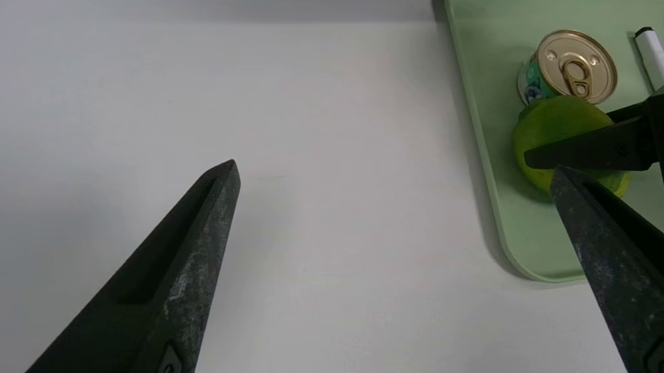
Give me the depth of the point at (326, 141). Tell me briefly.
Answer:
In camera coordinates, the point at (326, 141) has a depth of 29.8 cm.
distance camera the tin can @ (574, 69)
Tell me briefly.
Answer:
From the viewpoint of this photo, the tin can @ (574, 69) is 30.3 cm away.
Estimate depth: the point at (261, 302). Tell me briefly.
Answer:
The point at (261, 302) is at a depth of 25.7 cm.
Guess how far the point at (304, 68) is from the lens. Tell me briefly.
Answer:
The camera is separated from the point at (304, 68) by 31.7 cm.
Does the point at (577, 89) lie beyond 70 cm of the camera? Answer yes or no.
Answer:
no
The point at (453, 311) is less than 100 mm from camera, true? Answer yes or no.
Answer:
no
